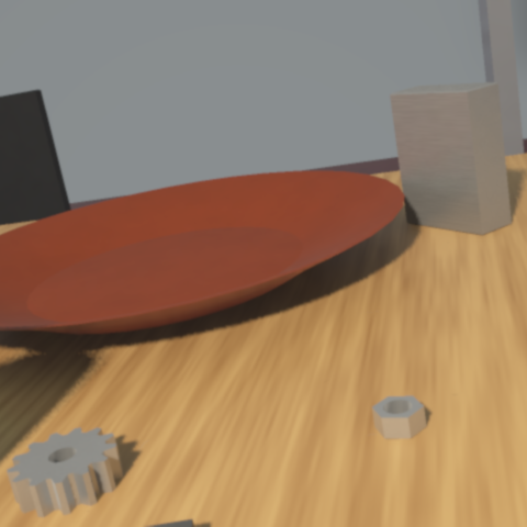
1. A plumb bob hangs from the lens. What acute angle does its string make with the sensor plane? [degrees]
17
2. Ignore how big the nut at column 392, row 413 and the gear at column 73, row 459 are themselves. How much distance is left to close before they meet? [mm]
75
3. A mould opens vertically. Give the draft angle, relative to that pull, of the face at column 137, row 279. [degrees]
90
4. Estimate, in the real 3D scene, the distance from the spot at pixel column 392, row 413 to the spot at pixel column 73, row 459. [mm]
93
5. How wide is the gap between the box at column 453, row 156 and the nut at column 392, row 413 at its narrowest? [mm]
176
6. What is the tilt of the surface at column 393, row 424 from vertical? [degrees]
0
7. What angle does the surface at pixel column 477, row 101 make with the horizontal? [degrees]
90
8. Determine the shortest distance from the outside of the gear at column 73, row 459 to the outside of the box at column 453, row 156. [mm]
223
